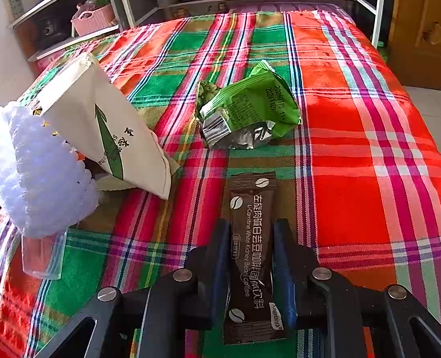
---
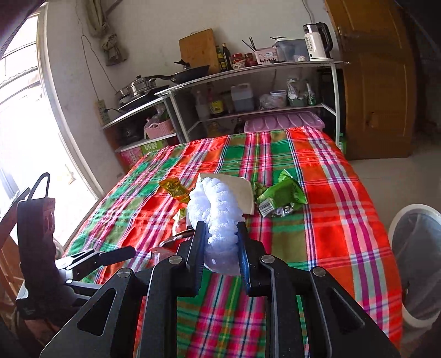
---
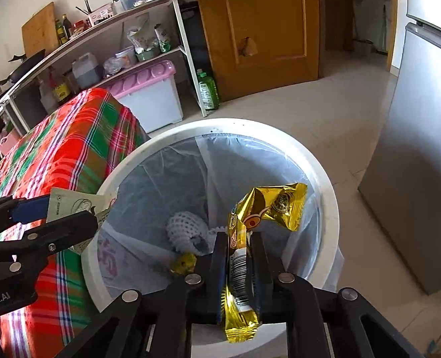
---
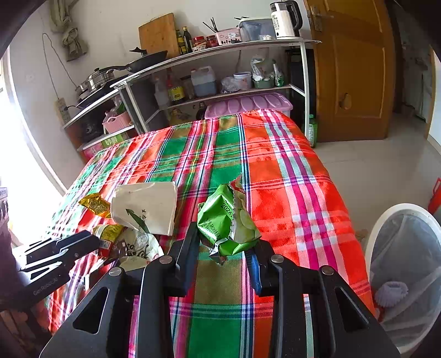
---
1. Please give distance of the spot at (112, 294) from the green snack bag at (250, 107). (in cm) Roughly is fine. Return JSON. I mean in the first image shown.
{"result_cm": 12}
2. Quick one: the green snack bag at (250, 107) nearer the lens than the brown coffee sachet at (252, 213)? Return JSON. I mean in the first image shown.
{"result": false}
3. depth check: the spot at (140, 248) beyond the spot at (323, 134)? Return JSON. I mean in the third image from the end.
{"result": false}
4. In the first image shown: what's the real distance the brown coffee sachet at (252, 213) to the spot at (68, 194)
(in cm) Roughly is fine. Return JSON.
{"result_cm": 9}
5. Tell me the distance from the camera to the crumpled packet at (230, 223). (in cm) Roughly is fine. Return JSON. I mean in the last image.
{"result_cm": 9}
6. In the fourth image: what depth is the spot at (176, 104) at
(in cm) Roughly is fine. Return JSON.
{"result_cm": 111}
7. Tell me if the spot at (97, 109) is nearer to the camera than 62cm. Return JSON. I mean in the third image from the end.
{"result": false}
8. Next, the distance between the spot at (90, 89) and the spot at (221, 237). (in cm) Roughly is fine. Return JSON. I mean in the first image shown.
{"result_cm": 9}
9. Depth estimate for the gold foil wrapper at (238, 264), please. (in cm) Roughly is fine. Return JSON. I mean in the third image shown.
{"result_cm": 9}
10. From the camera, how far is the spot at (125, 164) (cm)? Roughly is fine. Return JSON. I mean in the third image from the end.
{"result_cm": 137}
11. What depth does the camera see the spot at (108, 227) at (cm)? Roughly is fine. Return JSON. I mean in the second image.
{"result_cm": 29}
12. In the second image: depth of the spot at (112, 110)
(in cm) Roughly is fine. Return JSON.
{"result_cm": 117}
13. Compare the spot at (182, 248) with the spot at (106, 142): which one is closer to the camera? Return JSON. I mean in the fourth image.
{"result": "spot at (182, 248)"}
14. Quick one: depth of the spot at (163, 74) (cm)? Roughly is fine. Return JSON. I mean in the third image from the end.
{"result_cm": 121}
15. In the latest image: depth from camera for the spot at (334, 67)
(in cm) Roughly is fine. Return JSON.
{"result_cm": 66}
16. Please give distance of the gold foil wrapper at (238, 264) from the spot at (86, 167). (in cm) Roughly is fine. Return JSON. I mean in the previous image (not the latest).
{"result_cm": 24}
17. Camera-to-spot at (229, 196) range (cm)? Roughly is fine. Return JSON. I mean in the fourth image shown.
{"result_cm": 10}
